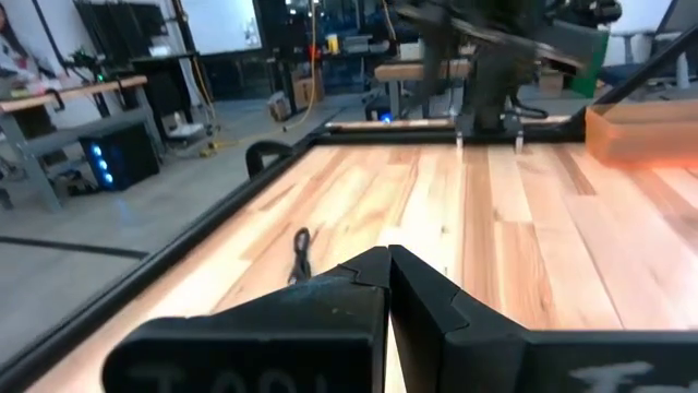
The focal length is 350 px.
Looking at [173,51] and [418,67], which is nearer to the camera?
[418,67]

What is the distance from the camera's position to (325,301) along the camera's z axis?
60mm

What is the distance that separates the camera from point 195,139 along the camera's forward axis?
415.3 cm

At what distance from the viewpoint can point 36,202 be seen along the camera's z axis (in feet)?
9.651

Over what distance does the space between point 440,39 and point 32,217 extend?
347.0cm

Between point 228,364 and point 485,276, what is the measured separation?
0.355 meters

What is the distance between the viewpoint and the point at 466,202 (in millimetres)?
490

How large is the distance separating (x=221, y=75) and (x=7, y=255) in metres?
3.461

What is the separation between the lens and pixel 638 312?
294mm

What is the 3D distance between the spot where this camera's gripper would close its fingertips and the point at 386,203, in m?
0.406

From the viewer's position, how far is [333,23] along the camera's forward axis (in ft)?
14.076

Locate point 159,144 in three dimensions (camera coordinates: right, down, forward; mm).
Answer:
(-1919, -550, 3494)

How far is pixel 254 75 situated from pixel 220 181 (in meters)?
2.535

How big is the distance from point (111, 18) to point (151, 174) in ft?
5.026

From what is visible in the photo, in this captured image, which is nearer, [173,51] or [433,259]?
[433,259]

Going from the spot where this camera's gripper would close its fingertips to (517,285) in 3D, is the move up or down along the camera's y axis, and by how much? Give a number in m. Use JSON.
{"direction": "down", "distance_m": 0.063}

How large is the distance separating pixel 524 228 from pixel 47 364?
0.493 metres

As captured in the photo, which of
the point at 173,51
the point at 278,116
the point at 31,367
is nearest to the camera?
the point at 31,367

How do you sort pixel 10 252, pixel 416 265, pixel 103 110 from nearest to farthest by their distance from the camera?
pixel 416 265 → pixel 10 252 → pixel 103 110

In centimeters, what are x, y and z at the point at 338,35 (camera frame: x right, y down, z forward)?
(-16.8, -198.0, 424.1)

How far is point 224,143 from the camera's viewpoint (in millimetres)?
3988

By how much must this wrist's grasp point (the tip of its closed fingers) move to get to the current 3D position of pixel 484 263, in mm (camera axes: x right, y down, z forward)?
(129, 48, 261)

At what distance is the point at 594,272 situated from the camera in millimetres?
342

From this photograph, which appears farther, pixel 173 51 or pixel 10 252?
pixel 173 51

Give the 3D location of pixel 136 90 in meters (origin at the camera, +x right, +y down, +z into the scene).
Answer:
(-2.069, -1.053, 3.357)

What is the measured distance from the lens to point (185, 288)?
1.250 feet

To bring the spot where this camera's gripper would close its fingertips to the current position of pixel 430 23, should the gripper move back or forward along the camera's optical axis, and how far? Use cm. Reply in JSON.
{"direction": "forward", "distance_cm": 19.2}
